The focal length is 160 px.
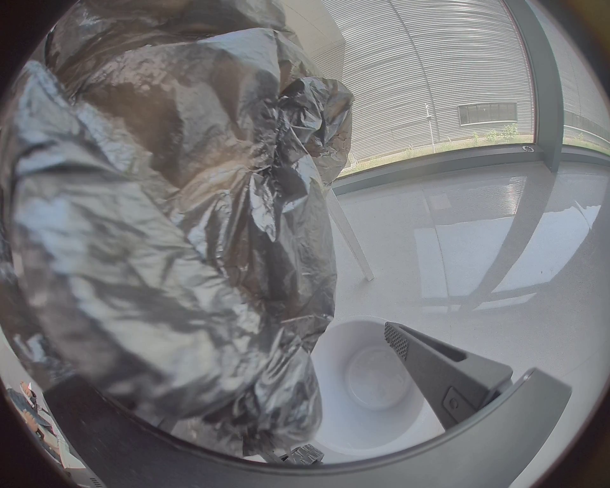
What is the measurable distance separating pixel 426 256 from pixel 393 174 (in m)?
0.454

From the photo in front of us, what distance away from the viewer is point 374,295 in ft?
1.594

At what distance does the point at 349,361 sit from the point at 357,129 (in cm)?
91.2

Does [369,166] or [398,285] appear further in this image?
[369,166]

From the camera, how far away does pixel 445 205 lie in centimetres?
51.1

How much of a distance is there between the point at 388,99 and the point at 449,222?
55.9cm

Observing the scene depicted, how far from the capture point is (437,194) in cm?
55.7

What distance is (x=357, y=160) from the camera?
796 mm

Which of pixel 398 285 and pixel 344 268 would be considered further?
pixel 344 268

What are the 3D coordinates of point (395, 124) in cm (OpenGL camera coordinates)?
(41.1, 53.8, -58.7)

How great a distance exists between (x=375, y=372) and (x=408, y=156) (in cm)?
90.6

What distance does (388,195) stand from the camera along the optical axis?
70.6 cm

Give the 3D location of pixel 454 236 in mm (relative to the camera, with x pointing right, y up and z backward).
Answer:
(503, 24, -433)

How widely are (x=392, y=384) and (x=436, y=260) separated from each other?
381 mm

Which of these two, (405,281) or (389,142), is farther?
(389,142)

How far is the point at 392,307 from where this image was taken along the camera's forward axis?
434 mm

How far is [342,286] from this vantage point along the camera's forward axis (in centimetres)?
56.6

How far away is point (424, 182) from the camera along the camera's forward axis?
628 millimetres

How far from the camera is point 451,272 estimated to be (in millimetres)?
385

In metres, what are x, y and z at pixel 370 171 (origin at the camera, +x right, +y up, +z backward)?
(0.342, 0.376, -0.786)

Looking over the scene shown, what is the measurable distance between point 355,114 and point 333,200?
60.2 cm
